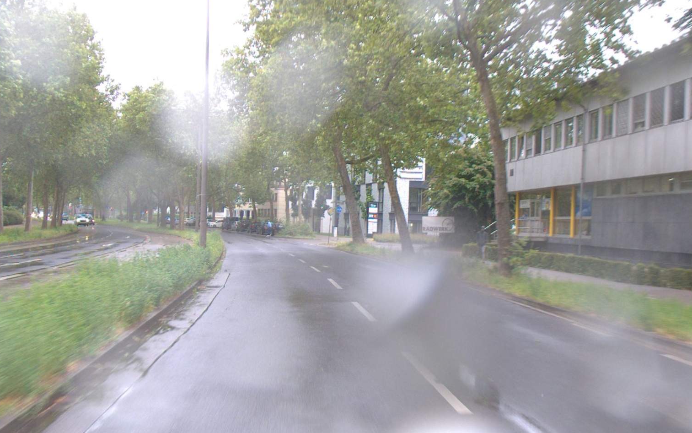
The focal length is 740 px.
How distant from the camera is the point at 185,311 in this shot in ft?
49.7

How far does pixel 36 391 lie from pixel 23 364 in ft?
0.91

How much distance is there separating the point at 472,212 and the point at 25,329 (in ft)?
172

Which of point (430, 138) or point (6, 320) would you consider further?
point (430, 138)

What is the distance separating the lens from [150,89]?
2881 inches

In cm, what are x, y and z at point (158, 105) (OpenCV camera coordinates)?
(-1786, -1014, 7032)

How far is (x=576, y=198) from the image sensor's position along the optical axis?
40.6 meters

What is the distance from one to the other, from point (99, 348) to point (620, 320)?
26.8ft

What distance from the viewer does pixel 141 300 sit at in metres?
10.1

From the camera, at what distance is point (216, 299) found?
15612 millimetres

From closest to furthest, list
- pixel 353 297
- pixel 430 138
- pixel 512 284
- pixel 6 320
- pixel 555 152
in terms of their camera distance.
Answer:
pixel 6 320 → pixel 353 297 → pixel 512 284 → pixel 430 138 → pixel 555 152

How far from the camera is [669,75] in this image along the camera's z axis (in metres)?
30.2

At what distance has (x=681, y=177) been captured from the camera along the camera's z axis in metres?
30.1

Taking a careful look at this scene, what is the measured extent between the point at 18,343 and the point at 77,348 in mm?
1013

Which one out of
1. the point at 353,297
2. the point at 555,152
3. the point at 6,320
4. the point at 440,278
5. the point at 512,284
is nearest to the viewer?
the point at 6,320

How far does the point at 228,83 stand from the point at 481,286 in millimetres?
31522

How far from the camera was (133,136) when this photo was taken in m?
73.0

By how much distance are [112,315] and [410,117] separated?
24332 millimetres

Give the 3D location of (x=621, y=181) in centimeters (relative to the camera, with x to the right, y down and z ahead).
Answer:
(1303, -157, 3507)

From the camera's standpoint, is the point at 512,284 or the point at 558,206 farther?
the point at 558,206

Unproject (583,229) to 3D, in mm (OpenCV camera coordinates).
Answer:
(12081, 601, 37669)

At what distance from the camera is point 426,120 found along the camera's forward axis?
116ft
